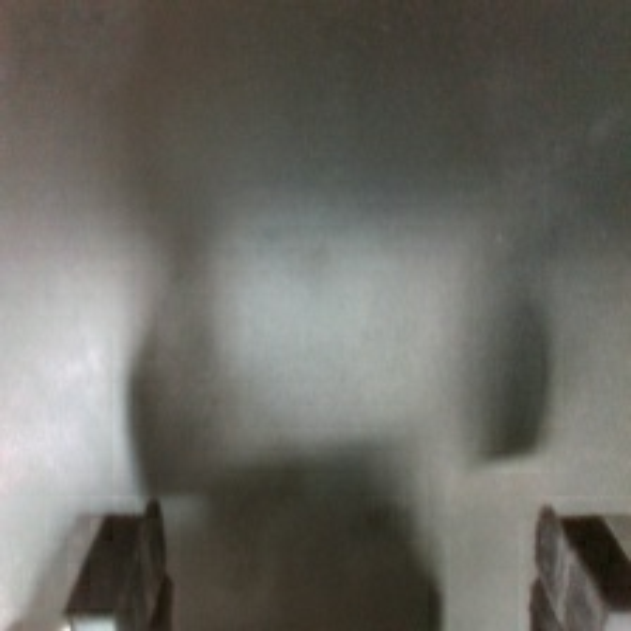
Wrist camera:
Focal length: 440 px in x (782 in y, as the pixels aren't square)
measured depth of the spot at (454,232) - 8 centimeters
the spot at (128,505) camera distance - 9 centimeters
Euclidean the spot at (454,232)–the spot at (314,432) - 4 centimeters
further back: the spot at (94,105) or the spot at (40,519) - the spot at (40,519)
